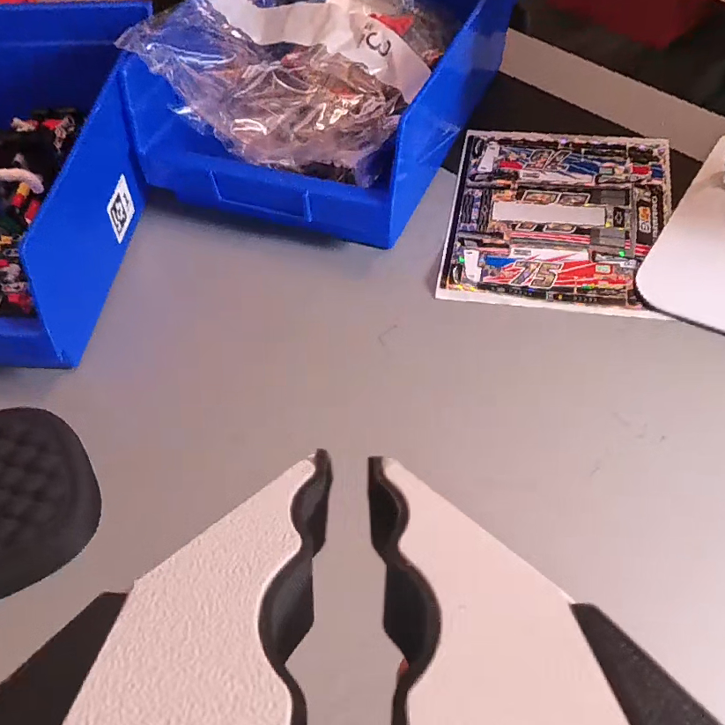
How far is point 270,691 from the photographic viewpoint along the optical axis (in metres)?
0.07

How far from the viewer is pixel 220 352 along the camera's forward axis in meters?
0.50

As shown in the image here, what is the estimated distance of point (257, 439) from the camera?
0.45 m

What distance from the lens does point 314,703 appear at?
0.33 metres

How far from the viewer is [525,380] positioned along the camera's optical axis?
1.531 ft

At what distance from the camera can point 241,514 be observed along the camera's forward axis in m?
0.11

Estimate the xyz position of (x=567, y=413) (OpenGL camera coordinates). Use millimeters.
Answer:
(127, -36, -446)

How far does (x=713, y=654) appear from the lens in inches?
13.11

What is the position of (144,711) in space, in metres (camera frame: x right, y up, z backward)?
(-0.024, -0.038, -0.071)

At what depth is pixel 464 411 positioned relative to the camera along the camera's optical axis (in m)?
0.45

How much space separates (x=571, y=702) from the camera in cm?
7.3
